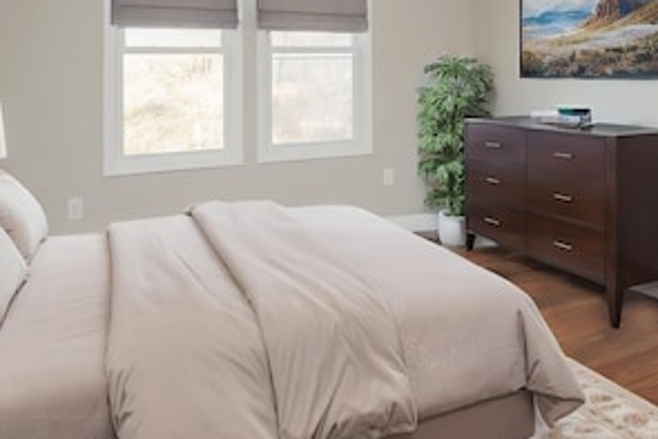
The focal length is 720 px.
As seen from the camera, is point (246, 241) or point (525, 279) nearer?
point (246, 241)

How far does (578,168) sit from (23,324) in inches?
108

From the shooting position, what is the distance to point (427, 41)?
17.9ft

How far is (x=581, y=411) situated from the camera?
8.78ft

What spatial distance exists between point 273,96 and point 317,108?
356mm

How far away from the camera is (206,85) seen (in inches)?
195

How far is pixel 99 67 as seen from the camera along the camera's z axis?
15.2ft

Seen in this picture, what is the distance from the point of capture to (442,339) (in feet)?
7.13

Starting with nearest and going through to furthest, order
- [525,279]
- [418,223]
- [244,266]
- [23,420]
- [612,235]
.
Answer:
[23,420] → [244,266] → [612,235] → [525,279] → [418,223]

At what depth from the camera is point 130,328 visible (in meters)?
1.98

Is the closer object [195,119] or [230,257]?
[230,257]

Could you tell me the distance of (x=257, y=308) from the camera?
2.09 meters

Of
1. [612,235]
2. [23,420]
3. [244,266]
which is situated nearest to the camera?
[23,420]

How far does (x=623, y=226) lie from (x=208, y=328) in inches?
93.0

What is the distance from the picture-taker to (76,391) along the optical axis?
1.83m

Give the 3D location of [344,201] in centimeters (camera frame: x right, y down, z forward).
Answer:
(13, -14, 541)

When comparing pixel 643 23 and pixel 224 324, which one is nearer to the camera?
pixel 224 324

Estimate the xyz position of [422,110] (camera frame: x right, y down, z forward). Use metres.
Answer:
(0.72, -0.83, 5.32)

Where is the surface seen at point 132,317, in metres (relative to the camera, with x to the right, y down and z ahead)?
(-0.53, 0.26, 2.05)

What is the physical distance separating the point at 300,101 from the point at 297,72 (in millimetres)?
209

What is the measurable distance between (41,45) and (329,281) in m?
3.11

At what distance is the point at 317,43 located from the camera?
5215 millimetres

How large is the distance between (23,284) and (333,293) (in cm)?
109
